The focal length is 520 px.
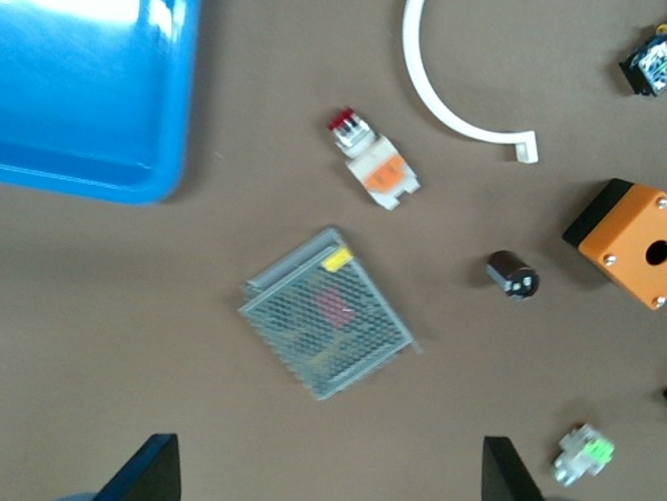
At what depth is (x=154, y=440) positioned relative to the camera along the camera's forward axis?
14.5 cm

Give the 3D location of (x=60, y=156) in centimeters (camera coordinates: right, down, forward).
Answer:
(-20.6, -7.1, 40.3)

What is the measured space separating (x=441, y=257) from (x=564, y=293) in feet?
0.415

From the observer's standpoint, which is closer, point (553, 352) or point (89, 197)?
point (89, 197)

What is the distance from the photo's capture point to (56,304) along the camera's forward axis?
0.446 metres

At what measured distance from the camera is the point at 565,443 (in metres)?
0.518

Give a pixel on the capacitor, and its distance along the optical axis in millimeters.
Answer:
[512, 275], 411 millimeters

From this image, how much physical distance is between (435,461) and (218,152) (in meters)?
0.371

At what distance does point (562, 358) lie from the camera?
0.492 m

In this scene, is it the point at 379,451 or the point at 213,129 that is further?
the point at 379,451

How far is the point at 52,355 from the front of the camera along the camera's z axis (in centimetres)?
46.0

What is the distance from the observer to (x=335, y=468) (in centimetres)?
51.5

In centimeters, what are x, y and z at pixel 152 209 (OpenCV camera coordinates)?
(-14.6, -3.3, 42.6)

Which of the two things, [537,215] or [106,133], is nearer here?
[106,133]

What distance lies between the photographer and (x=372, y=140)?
0.395m

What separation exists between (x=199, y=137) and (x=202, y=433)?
277mm

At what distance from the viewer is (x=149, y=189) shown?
0.388 m

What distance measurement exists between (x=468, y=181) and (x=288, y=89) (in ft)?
0.540
